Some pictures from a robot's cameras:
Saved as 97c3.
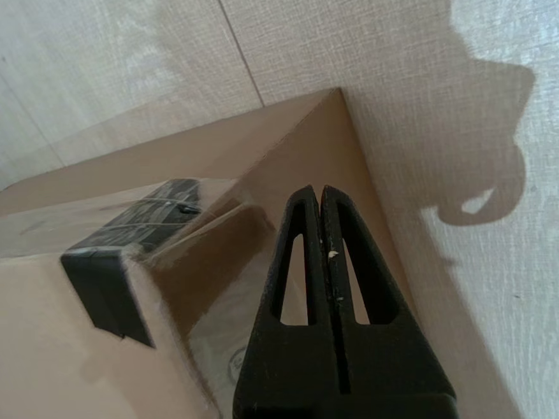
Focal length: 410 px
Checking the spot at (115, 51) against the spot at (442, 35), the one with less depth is the spot at (442, 35).
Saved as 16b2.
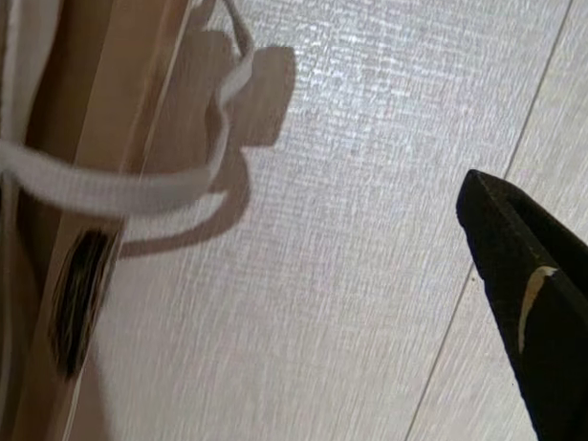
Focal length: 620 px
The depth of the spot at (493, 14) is 205 mm.
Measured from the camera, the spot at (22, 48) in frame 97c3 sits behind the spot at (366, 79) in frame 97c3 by 91 mm.
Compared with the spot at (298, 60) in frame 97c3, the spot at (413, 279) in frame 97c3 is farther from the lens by 32 mm.
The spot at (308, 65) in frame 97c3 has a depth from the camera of 183 mm.
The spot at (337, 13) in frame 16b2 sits 196 mm from the camera.
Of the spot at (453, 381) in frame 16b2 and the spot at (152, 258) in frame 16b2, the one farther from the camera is the spot at (453, 381) in frame 16b2.
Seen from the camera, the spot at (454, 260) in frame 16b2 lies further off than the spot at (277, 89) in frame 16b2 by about 35 mm.
